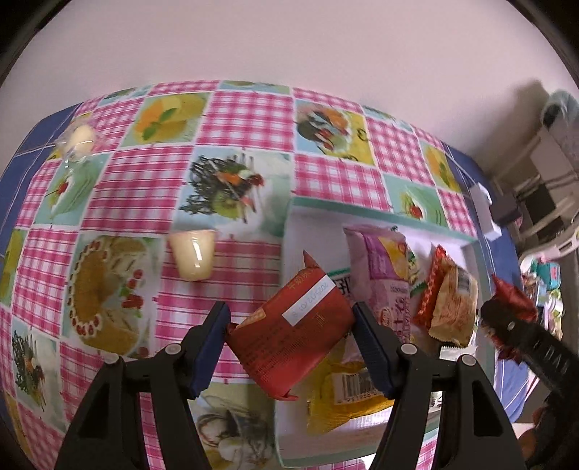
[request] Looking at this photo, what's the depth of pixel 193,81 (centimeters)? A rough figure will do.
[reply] 28cm
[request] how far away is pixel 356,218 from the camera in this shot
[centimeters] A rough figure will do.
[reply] 22cm
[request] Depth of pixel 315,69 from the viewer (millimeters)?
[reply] 282mm
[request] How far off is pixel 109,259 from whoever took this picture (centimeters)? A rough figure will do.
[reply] 17cm
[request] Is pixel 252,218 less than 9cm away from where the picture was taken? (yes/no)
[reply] no
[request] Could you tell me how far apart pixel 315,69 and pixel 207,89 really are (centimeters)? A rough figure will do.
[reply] 18cm
